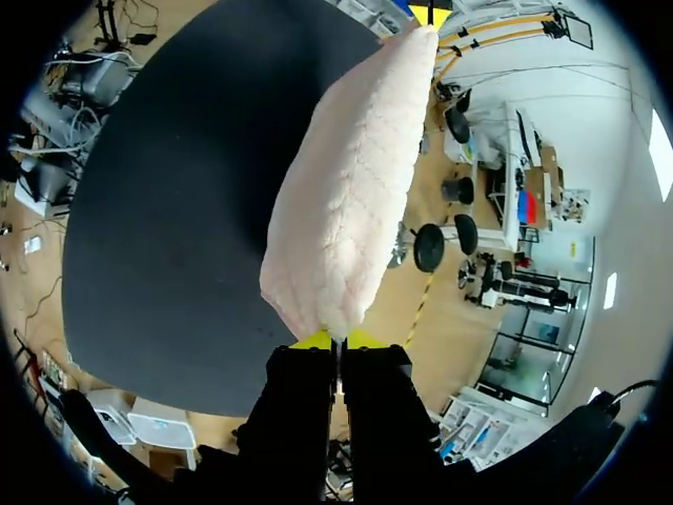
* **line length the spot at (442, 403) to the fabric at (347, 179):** 382.0 centimeters
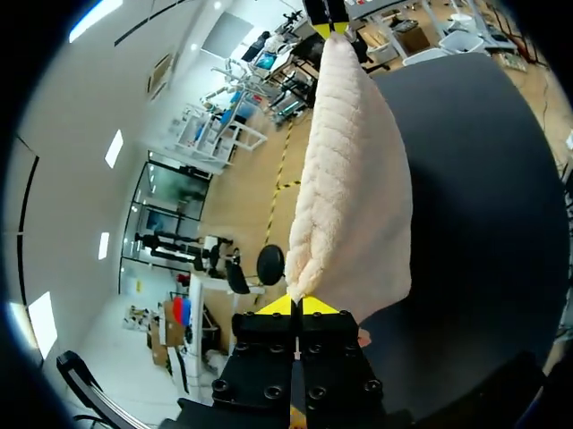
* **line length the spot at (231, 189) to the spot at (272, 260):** 236.8 centimeters
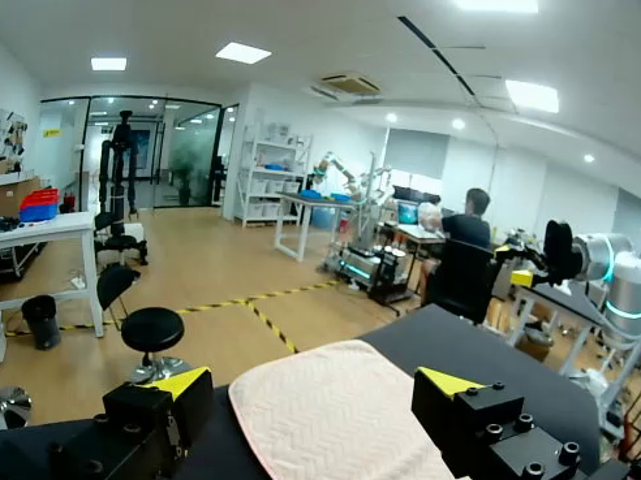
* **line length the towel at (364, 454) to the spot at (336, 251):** 277.9 centimeters
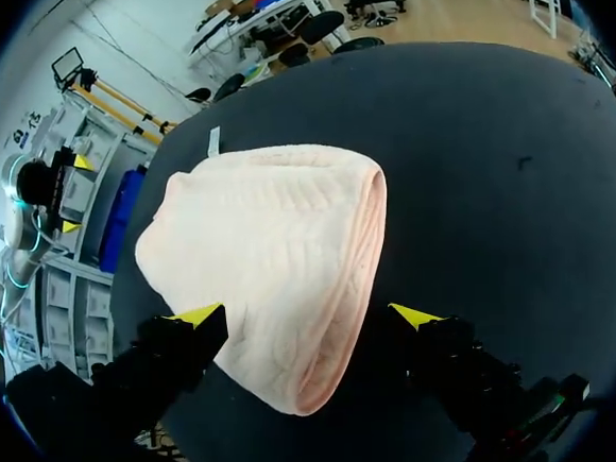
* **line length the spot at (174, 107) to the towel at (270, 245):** 248.0 centimeters
